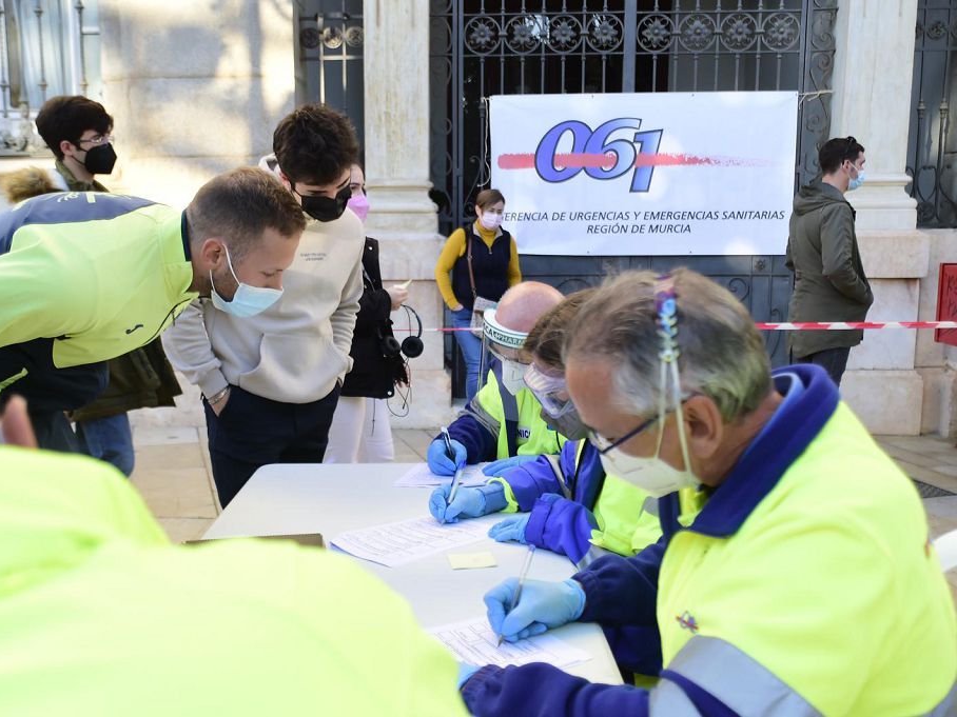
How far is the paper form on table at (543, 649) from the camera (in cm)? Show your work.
Opposite edges: (444, 644), (578, 648)
Physical span ~ 23.3 cm
Span in the image = sqrt((578 - 444)**2 + (648 - 644)**2) = 134 px
Focal length ~ 940 px
Distance from the camera = focal length * physical span / span in the image = 940 * 23.3 / 134 = 163.4 cm
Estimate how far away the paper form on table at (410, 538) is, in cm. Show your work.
Opposite edges: (339, 550), (491, 520)
Physical span ~ 36.2 cm
Span in the image = sqrt((491 - 339)**2 + (550 - 520)**2) = 155 px
Distance from the camera = focal length * physical span / span in the image = 940 * 36.2 / 155 = 219.5 cm
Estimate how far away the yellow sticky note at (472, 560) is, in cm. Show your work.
Opposite edges: (449, 563), (495, 558)
Physical span ~ 10.1 cm
Span in the image = sqrt((495 - 449)**2 + (563 - 558)**2) = 46 px
Distance from the camera = focal length * physical span / span in the image = 940 * 10.1 / 46 = 206.4 cm
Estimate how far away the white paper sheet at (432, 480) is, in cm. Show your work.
Opposite edges: (399, 477), (487, 477)
Physical span ~ 25.3 cm
Span in the image = 487 - 399 = 88 px
Distance from the camera = focal length * physical span / span in the image = 940 * 25.3 / 88 = 270.2 cm
